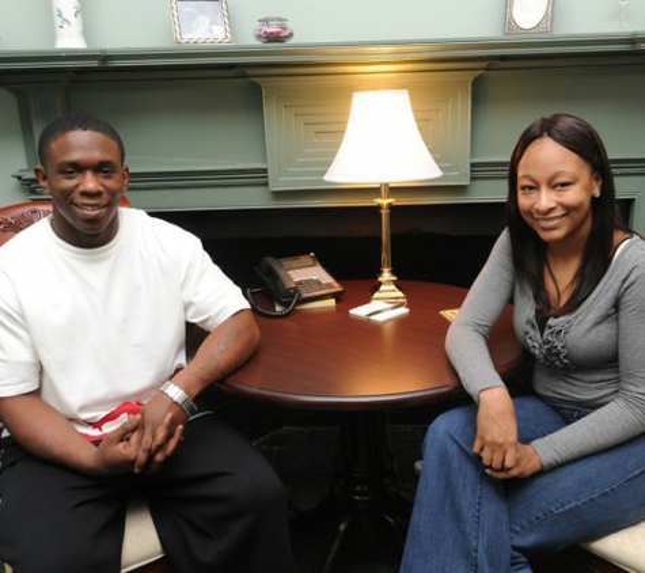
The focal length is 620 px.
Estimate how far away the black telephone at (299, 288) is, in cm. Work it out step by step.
Edge pixels: (245, 295), (332, 276)
Actual size parallel to the image plane ≈ 26.1 cm
Apparent size = √((332 − 245)² + (295 − 276)²) = 89 px
Depth = focal length × actual size / apparent size = 620 × 26.1 / 89 = 181.8 cm
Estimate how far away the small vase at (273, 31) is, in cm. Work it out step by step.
Edge pixels: (253, 32), (293, 32)
Actual size parallel to the image plane ≈ 12.1 cm
Apparent size = 293 − 253 = 40 px
Depth = focal length × actual size / apparent size = 620 × 12.1 / 40 = 187.6 cm
